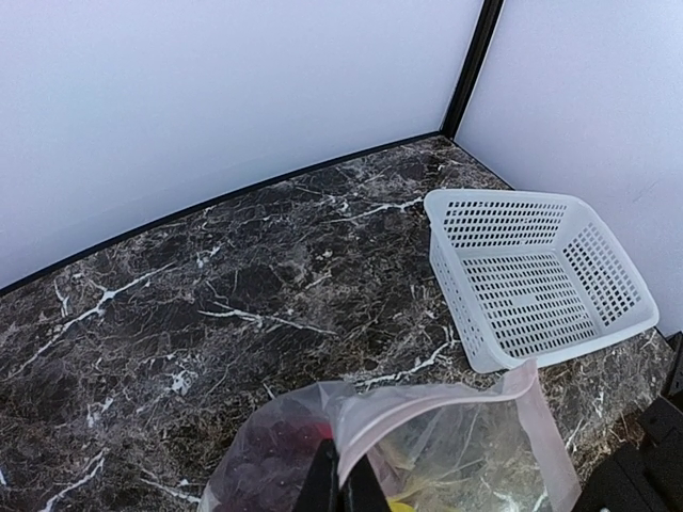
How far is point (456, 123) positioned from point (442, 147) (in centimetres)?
11.7

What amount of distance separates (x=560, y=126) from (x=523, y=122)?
3.60 inches

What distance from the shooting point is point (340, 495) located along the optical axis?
6.9 cm

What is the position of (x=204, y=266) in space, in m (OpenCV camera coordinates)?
(-0.172, 0.011, 0.472)

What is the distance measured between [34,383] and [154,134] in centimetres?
36.0

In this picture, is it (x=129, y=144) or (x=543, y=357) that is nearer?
(x=543, y=357)

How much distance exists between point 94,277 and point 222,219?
20.9cm

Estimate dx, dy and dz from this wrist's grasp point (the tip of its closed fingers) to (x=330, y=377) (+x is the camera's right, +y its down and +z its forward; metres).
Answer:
(-0.005, 0.080, 0.306)

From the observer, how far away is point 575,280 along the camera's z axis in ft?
1.775

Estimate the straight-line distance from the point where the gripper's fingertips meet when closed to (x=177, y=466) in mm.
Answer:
310

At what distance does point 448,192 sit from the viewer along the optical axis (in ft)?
1.562

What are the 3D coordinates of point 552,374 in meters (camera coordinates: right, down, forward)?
(0.305, 0.163, 0.428)

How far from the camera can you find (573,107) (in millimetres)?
578

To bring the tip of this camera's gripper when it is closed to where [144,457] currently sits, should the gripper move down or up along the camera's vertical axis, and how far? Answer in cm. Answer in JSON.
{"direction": "down", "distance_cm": 15.2}

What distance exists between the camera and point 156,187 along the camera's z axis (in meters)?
0.497

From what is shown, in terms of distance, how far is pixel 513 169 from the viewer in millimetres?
759

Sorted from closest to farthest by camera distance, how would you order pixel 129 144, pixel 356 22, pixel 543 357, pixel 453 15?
1. pixel 543 357
2. pixel 129 144
3. pixel 356 22
4. pixel 453 15

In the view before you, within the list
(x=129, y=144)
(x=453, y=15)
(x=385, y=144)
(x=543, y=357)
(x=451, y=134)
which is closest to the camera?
(x=543, y=357)

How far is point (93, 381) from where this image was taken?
344 millimetres

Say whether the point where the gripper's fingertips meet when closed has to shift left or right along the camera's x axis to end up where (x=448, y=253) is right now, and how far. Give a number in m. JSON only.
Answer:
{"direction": "right", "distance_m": 0.129}

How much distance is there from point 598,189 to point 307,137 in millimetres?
586

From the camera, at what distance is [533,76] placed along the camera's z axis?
2.047 feet

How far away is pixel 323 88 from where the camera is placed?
560mm

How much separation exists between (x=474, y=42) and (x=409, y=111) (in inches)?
9.09

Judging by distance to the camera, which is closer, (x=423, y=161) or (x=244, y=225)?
(x=244, y=225)

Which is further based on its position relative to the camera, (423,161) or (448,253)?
(423,161)

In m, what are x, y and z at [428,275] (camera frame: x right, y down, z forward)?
(0.138, 0.026, 0.515)
